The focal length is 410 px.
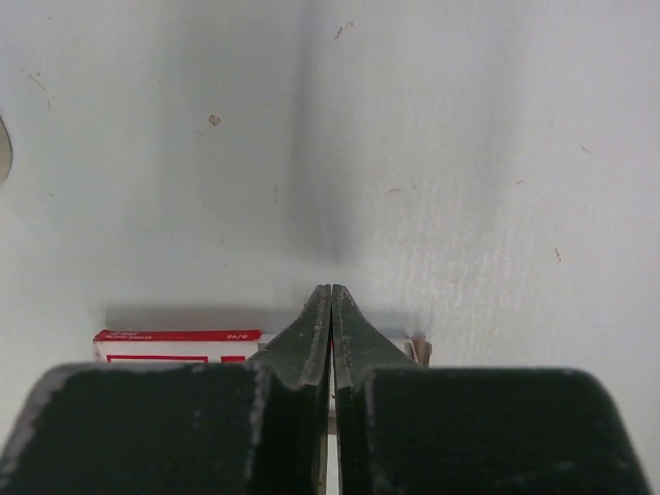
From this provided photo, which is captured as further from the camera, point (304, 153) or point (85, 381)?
point (304, 153)

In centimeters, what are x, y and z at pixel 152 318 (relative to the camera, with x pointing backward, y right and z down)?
(-16.8, -7.6, 2.8)

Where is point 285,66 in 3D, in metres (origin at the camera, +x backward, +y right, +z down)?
(-0.150, -0.019, -0.069)

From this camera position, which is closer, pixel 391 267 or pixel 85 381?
pixel 85 381

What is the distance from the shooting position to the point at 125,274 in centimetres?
16.5

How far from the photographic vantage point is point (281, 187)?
157mm

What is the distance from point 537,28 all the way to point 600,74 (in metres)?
0.03

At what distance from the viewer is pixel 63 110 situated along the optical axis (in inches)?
6.15

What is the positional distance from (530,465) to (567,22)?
0.545 ft

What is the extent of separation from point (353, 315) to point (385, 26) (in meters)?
0.11

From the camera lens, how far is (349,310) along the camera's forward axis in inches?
4.52

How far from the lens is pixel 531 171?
0.15 m

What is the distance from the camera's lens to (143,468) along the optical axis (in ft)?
0.10

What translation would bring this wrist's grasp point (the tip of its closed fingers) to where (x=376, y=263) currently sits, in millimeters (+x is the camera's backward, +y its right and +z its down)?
(-10, 18, -12)

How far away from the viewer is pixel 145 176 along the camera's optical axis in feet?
0.52

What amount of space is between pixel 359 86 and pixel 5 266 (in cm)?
16.3

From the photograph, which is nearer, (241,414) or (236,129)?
(241,414)

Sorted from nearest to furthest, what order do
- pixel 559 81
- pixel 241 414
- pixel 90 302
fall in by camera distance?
pixel 241 414
pixel 559 81
pixel 90 302

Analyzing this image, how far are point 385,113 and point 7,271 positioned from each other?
168 mm

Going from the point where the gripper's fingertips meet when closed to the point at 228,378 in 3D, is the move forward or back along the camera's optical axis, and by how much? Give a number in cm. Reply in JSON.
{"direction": "back", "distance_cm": 11.6}

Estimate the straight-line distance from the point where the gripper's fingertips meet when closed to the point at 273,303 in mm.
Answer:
28

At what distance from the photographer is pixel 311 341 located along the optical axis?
9.2 cm

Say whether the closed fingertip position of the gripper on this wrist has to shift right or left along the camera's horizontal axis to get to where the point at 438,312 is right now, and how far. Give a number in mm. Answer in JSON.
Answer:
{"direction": "right", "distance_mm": 43}

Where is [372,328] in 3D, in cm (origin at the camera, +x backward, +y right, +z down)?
(-10.1, 1.0, 1.9)

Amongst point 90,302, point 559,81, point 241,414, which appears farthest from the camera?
point 90,302

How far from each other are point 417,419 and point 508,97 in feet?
0.49

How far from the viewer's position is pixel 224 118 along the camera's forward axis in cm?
15.4
